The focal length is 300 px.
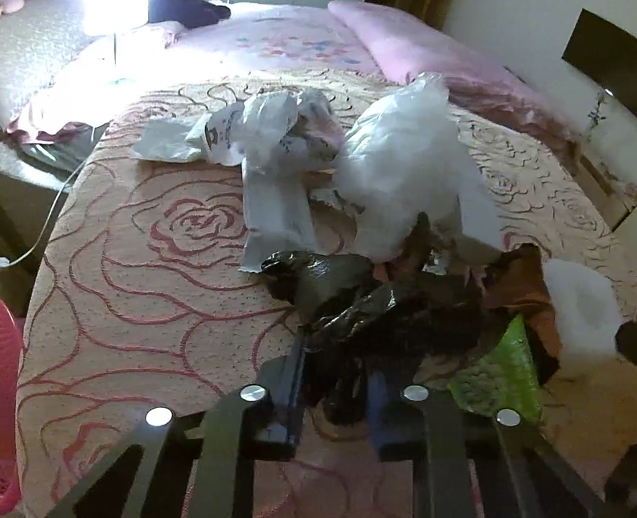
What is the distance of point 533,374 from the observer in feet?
0.337

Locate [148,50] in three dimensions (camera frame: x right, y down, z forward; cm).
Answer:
(-56.9, -68.9, 71.7)

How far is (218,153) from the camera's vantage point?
15.6 cm

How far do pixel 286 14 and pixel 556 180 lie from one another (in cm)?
172.1

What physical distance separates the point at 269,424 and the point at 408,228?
0.358ft

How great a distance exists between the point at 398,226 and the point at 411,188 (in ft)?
0.066

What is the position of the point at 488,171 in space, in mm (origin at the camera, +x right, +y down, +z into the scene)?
(171, -89, 265)

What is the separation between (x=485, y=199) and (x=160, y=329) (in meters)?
0.199

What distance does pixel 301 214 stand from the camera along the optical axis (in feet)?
0.519

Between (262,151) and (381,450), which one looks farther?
(262,151)

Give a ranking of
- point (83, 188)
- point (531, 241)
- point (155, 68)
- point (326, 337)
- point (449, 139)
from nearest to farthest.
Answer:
point (326, 337), point (449, 139), point (83, 188), point (531, 241), point (155, 68)

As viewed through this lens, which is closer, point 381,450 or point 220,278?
point 381,450

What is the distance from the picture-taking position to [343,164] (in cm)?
15.2

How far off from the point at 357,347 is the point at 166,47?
1.146 m

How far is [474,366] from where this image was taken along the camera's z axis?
0.113 meters

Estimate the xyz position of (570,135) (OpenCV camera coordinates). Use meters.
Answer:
(0.891, -0.446, 0.741)

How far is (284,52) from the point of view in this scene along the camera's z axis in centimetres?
79.4

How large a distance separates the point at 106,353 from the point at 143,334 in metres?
0.021

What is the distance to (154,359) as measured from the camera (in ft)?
0.375

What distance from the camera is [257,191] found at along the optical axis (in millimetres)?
152

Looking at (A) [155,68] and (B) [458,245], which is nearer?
(B) [458,245]

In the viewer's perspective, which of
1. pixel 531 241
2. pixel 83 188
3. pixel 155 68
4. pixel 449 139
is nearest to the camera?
pixel 449 139

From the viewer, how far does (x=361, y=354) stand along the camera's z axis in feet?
0.329
